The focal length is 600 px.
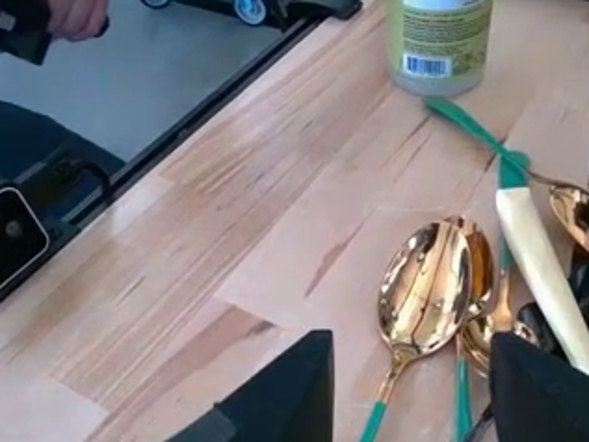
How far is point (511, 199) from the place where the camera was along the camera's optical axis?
305 mm

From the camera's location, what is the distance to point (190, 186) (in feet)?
1.233

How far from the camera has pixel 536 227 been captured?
0.291 meters

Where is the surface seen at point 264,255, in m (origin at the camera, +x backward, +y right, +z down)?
(-0.327, -0.015, 0.019)

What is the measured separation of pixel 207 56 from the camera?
78.00 inches

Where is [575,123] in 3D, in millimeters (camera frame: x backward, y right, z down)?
(-373, 179, -63)

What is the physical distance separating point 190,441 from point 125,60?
6.889ft

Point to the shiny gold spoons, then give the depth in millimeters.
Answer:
(439, 296), 267 millimeters

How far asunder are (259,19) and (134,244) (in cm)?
178.1

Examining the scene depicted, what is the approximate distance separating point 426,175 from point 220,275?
13.4 centimetres

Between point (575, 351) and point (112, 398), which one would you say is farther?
point (112, 398)

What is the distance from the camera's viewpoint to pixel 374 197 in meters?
0.349

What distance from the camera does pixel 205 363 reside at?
284 millimetres

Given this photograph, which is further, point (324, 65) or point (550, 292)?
point (324, 65)

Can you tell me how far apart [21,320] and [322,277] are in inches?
6.00

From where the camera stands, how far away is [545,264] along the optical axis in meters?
0.276

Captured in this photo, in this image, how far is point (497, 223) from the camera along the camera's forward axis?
1.056ft
